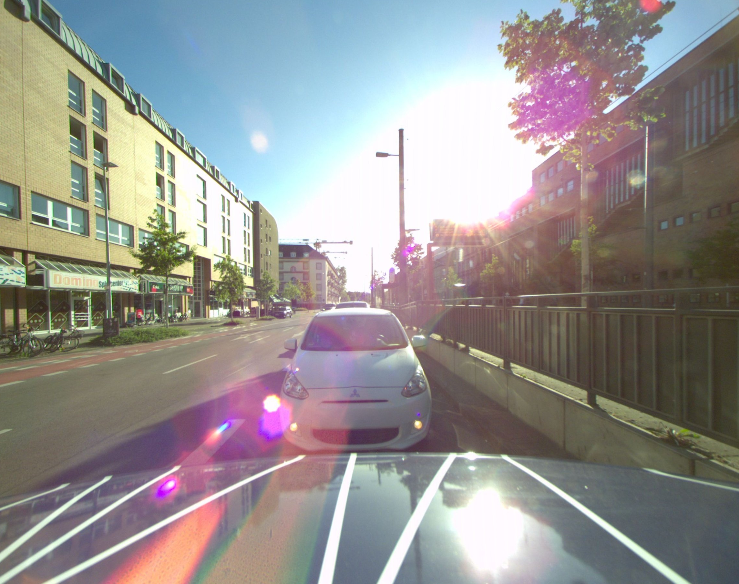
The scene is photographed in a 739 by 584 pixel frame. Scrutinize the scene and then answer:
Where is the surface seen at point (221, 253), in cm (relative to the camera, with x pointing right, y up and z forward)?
(-1938, 501, 3766)

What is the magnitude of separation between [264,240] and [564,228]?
47096mm

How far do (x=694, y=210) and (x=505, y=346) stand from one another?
32654 mm

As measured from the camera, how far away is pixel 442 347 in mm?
6661

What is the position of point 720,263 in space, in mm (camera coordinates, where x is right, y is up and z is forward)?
(22414, 1764, 20252)

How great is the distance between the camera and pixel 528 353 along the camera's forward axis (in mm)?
3450

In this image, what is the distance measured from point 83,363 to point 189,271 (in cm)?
2291

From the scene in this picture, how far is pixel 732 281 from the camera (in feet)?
74.0

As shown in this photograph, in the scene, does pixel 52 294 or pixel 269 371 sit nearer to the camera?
pixel 269 371

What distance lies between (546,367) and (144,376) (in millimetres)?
8836

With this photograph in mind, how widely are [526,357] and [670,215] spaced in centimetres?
3416

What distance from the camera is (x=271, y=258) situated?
57.6 m

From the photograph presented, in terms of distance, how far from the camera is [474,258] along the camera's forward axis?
69.2 m

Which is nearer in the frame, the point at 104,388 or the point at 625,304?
the point at 104,388

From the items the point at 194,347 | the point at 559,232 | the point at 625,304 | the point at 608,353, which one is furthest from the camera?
the point at 559,232

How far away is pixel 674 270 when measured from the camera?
26.5 meters

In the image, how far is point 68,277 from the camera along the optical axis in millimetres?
16408

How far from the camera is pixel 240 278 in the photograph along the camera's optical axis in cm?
2753

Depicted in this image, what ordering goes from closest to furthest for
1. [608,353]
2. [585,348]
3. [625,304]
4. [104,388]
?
[608,353]
[585,348]
[104,388]
[625,304]

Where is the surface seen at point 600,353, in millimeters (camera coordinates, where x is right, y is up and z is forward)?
(1878, -512, 2491)

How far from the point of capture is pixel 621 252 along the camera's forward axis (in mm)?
31458

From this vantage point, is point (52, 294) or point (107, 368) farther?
point (52, 294)

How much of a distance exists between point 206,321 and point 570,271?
159 feet
